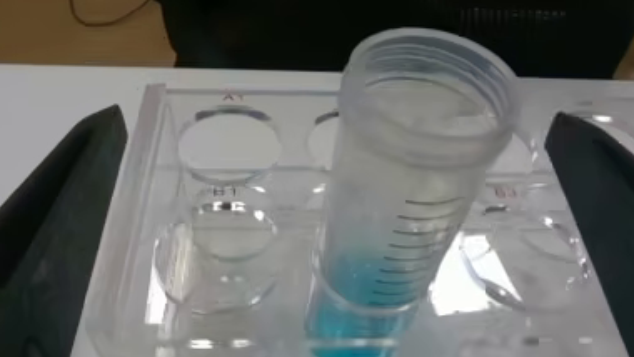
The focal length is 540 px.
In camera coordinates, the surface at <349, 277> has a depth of 126mm.
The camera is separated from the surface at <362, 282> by 124mm.
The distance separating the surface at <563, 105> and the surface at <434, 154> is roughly 206mm.
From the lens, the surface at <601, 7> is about 289mm away.
